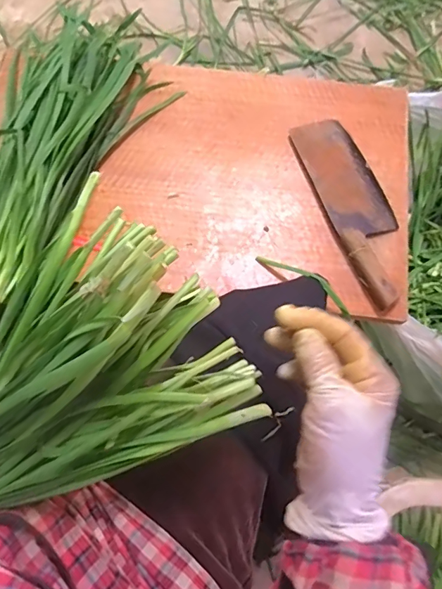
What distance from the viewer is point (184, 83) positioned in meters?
0.646

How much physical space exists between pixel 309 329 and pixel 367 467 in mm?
88

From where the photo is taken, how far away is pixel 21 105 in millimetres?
600

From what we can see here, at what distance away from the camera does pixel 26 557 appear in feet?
0.997

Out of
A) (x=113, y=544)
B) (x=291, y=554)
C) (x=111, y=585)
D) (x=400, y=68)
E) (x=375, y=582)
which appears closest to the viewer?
(x=375, y=582)

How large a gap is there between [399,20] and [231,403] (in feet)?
3.774

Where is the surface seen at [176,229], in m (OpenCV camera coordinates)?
(-0.059, -0.087, 0.583)

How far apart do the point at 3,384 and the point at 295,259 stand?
0.388 m

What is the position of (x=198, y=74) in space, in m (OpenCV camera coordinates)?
(-0.033, -0.330, 0.655)

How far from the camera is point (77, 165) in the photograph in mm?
584

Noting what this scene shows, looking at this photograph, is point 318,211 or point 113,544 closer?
point 113,544

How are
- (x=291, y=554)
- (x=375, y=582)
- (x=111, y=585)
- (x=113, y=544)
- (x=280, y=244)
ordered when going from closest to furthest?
(x=375, y=582)
(x=291, y=554)
(x=111, y=585)
(x=113, y=544)
(x=280, y=244)

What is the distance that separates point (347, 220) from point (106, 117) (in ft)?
1.175

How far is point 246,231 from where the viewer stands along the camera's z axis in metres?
0.585

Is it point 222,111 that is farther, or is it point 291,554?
point 222,111

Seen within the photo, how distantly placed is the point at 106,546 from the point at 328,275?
387mm

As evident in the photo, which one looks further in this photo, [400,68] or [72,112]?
[400,68]

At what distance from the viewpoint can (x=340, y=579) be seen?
0.794 ft

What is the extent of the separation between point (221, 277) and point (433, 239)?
1.540 feet

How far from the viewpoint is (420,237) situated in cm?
81.2

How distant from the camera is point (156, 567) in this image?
0.336 metres

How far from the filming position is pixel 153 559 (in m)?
0.340

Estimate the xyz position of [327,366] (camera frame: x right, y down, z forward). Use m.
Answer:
(0.066, 0.045, 0.273)
